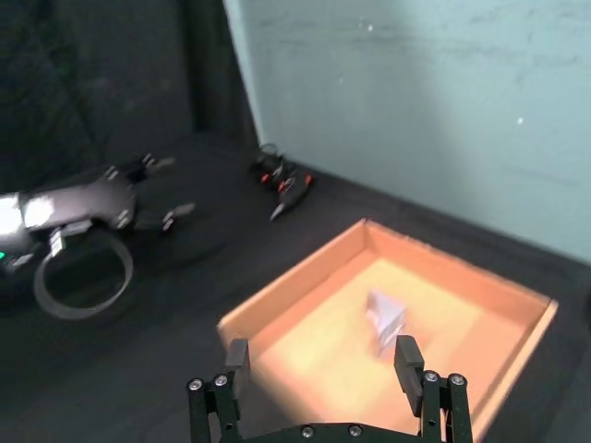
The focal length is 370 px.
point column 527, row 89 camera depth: 578 mm
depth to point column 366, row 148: 887 mm
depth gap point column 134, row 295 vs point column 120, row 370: 81 mm
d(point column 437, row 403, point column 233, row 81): 1047 mm
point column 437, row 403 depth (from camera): 123 mm
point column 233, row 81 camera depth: 1034 mm
